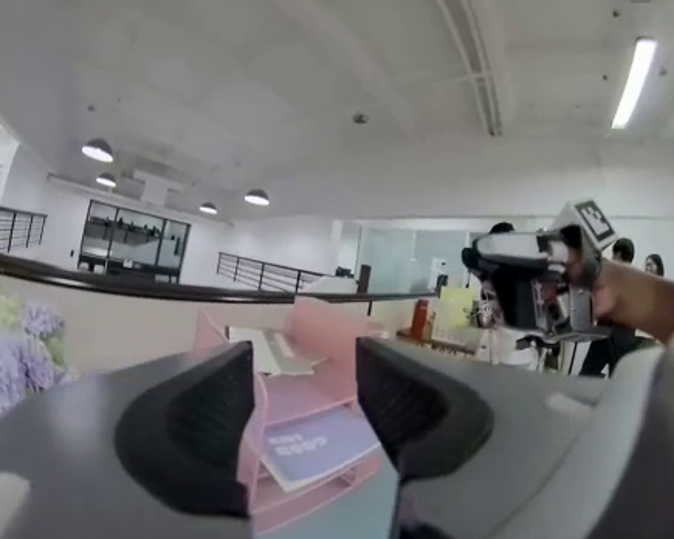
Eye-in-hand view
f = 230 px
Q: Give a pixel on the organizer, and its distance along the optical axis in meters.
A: 318,339, 0.5 m
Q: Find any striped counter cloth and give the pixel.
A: I can't see the striped counter cloth here.
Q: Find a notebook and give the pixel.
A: 318,442
